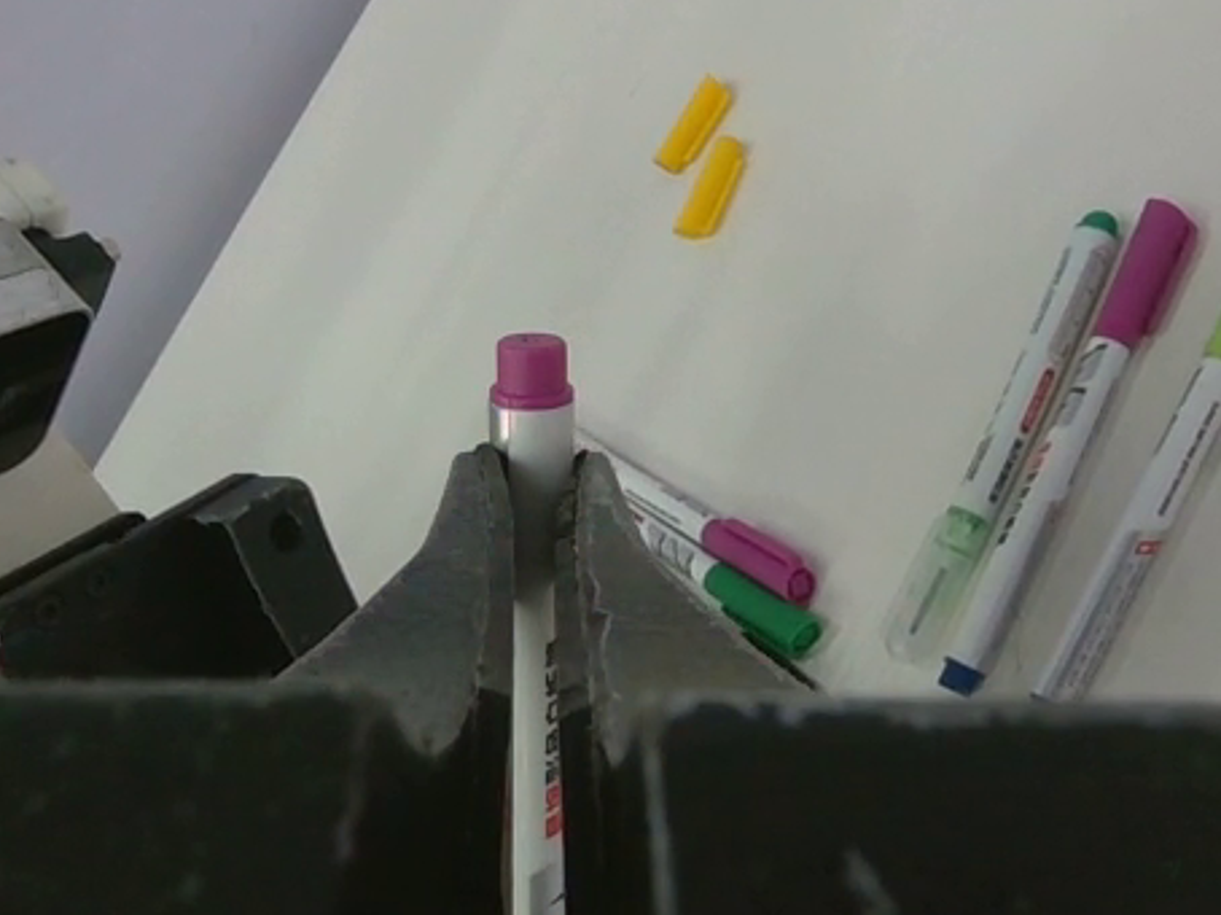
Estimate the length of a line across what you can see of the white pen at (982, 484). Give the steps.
Physical size: about 13.3 cm
Edges: (898, 658), (1112, 218)
Apparent size = sqrt((1112 - 898)^2 + (658 - 218)^2) = 489 px
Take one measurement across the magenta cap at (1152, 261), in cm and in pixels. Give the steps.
Physical size: about 3.9 cm
Edges: (1118, 341), (1175, 208)
Apparent size = sqrt((1175 - 1118)^2 + (341 - 208)^2) = 145 px
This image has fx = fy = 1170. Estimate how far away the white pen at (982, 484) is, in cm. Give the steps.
Depth = focal length * physical size / apparent size = 1170 * 13.3 / 489 = 31.8 cm
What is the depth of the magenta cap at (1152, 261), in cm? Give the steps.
Depth = focal length * physical size / apparent size = 1170 * 3.9 / 145 = 31.5 cm
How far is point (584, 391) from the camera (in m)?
0.45
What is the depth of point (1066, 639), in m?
0.27
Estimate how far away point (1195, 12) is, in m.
0.33
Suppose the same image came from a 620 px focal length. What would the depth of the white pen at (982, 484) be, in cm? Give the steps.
Depth = focal length * physical size / apparent size = 620 * 13.3 / 489 = 16.9 cm
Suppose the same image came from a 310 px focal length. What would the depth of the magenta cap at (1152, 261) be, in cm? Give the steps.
Depth = focal length * physical size / apparent size = 310 * 3.9 / 145 = 8.3 cm
